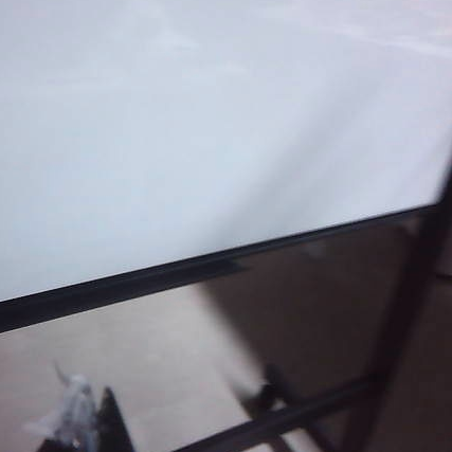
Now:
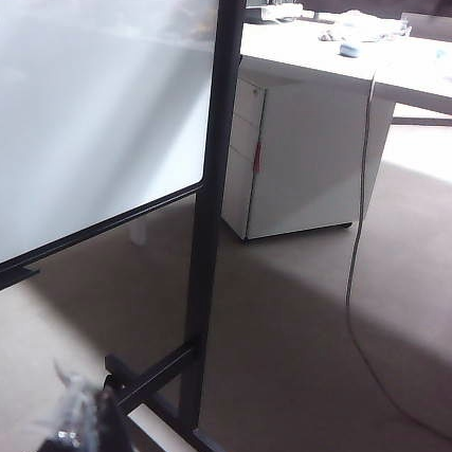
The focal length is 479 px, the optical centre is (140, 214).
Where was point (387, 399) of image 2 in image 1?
out of view
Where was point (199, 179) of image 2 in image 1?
[436, 201]
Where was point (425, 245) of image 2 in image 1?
out of view
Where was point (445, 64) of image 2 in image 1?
out of view
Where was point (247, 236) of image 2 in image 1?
[448, 272]
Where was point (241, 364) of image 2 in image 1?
[422, 415]
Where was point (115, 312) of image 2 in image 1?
[281, 323]
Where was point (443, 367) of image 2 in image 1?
out of view
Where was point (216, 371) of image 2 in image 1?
[390, 414]
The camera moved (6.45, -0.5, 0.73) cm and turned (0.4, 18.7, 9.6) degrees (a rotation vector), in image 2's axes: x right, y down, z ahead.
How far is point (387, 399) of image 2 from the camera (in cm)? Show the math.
Same point in image 1: out of view, so can't triangulate
Estimated depth ≈ 119.0 cm
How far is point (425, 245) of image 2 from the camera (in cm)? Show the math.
Same point in image 1: out of view, so can't triangulate
Estimated depth ≈ 181.9 cm
